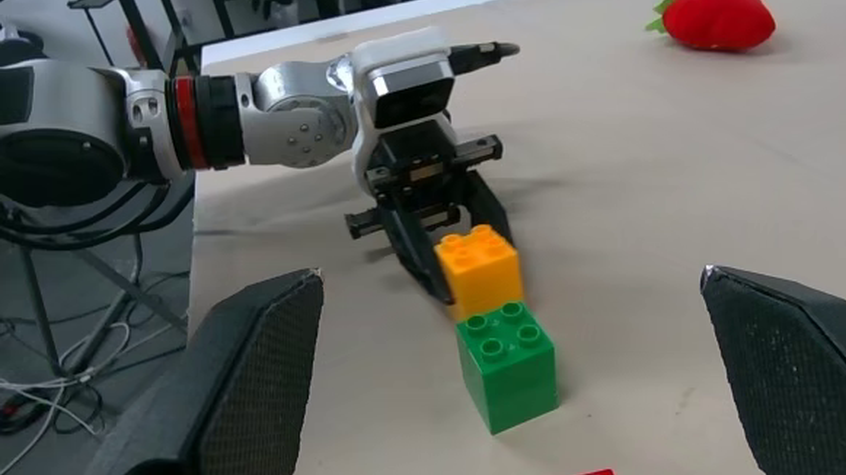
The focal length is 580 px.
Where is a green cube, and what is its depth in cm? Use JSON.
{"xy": [505, 351], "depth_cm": 22.0}
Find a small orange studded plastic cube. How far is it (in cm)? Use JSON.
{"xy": [481, 264], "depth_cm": 26.2}
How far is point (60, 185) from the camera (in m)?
0.298
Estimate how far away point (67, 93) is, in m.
0.292
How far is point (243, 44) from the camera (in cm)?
82.7
